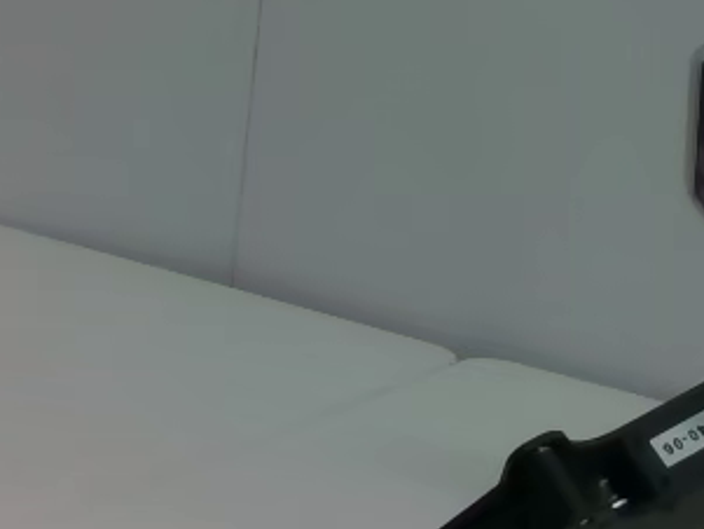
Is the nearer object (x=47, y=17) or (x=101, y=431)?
(x=101, y=431)

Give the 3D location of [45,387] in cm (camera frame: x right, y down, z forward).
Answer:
(-16.3, 6.5, 77.0)

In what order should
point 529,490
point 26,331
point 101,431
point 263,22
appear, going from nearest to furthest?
1. point 529,490
2. point 101,431
3. point 26,331
4. point 263,22

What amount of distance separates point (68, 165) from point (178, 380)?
1.198 ft

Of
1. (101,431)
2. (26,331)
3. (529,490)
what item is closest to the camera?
(529,490)

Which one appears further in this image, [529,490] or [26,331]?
[26,331]

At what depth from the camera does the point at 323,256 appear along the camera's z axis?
40.18 inches

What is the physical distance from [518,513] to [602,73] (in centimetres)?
50.7

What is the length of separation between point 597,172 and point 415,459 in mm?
270

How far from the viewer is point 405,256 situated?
38.88 inches

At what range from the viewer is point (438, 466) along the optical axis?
2.384 feet

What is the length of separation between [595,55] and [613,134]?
0.171 feet

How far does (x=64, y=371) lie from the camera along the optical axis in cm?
80.2

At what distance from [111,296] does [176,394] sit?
208 millimetres

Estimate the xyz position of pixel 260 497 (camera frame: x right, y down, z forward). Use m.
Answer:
(-0.041, 0.105, 0.653)

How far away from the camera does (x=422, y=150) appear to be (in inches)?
38.21

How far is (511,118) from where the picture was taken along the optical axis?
935mm

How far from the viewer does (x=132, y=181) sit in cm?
109.5

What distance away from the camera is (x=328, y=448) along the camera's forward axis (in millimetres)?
732

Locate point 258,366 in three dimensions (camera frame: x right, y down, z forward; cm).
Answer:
(-5.6, 6.1, 85.7)

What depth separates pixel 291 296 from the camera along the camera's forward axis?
3.397 ft

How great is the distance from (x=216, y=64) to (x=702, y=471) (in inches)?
26.21

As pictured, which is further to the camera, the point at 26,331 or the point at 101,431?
the point at 26,331
